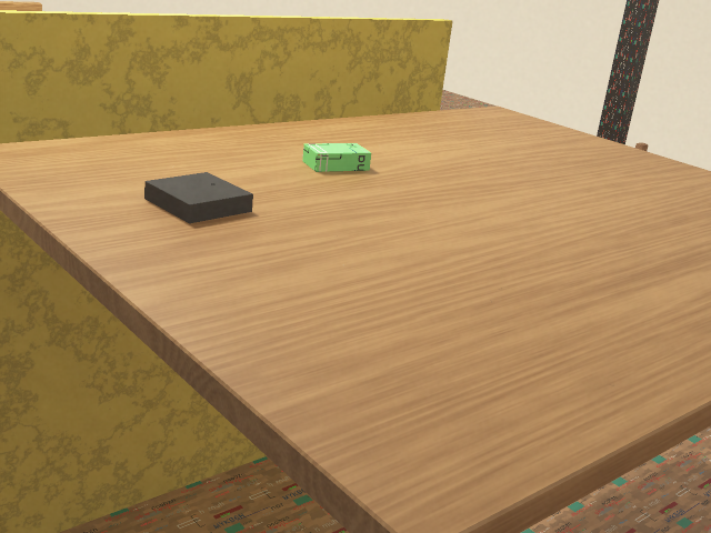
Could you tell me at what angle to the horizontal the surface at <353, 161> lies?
about 90°
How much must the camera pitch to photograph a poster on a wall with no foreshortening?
about 22°
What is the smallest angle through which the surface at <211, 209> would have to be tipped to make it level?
about 90°
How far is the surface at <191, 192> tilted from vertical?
about 90°
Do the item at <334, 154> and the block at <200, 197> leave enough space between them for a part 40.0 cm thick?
no
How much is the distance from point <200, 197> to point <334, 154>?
about 28.5 cm
